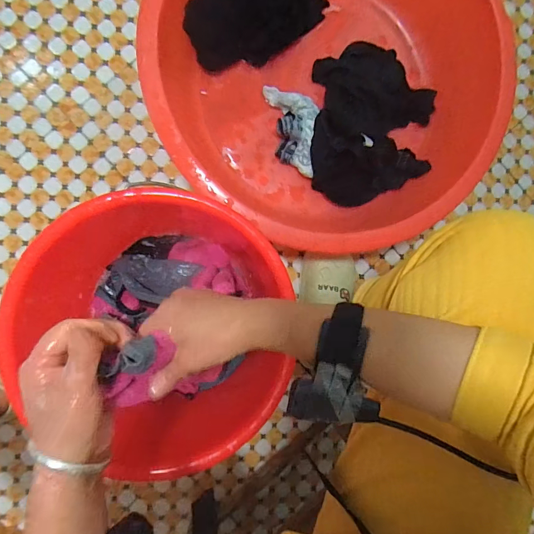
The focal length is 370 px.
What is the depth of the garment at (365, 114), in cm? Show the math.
Edge pixels: (359, 41), (359, 206)
Real span ~ 30.5 cm
Span in pixels = 206 - 41 = 165 px
Distance = focal length * real span / span in pixels = 370 * 30.5 / 165 = 68.4 cm
